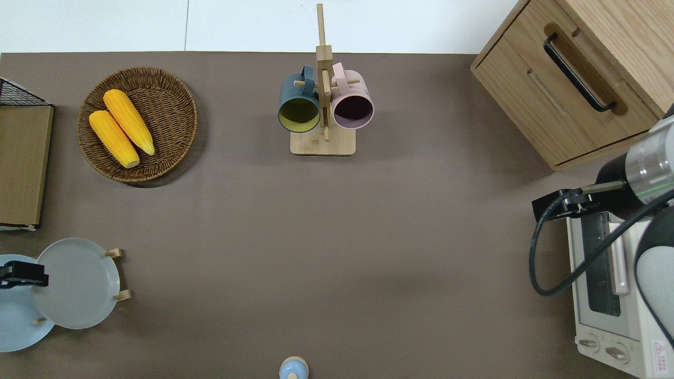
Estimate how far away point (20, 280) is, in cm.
59.1
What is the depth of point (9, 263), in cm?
55.7
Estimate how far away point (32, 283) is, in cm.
60.3
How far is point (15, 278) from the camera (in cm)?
56.2
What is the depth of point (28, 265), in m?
0.582
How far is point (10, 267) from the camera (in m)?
0.555
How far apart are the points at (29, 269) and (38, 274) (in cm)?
2.1
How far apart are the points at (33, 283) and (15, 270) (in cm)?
6.6
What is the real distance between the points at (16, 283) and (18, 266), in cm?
4.3
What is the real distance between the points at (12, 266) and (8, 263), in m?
0.007
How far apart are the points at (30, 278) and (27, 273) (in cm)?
0.9
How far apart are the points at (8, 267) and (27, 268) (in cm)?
2.7
